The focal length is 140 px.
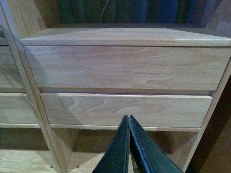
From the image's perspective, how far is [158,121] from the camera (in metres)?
0.52

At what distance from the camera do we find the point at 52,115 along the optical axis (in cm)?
53.2

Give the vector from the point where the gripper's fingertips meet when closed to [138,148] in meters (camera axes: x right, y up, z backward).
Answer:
(0.004, -0.008, 0.028)

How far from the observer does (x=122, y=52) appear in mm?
383

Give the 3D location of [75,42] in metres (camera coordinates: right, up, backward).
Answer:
(-0.105, 0.120, -0.376)

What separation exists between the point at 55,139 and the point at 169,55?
22.79 inches

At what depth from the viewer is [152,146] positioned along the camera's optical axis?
0.07 metres

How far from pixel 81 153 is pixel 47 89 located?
56.0 centimetres

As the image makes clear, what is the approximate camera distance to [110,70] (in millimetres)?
414

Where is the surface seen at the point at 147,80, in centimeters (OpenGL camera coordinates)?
(9.5, 2.3, -42.6)

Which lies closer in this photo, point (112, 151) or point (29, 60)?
point (112, 151)

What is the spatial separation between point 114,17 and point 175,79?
478mm

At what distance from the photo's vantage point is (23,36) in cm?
39.5

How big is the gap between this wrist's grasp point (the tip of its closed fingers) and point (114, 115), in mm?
420

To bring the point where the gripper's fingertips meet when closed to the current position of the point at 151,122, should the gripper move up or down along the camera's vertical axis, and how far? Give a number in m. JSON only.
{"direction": "down", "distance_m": 0.103}

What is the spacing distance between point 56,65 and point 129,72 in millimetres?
211

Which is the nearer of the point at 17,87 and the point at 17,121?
the point at 17,87

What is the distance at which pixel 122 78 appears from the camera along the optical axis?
426 millimetres

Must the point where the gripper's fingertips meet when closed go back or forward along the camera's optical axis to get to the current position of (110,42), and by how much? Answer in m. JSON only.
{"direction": "forward", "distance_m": 0.270}

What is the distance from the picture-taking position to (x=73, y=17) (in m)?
0.73

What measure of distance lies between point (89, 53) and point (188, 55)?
264mm

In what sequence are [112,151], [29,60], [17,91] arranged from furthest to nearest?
1. [17,91]
2. [29,60]
3. [112,151]

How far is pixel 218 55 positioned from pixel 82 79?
383 millimetres

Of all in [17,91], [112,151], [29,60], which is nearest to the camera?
[112,151]

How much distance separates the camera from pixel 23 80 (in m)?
0.45

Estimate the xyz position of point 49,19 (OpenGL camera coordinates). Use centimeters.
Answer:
(-25.6, 26.7, -54.9)

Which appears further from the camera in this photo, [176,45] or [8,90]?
[8,90]
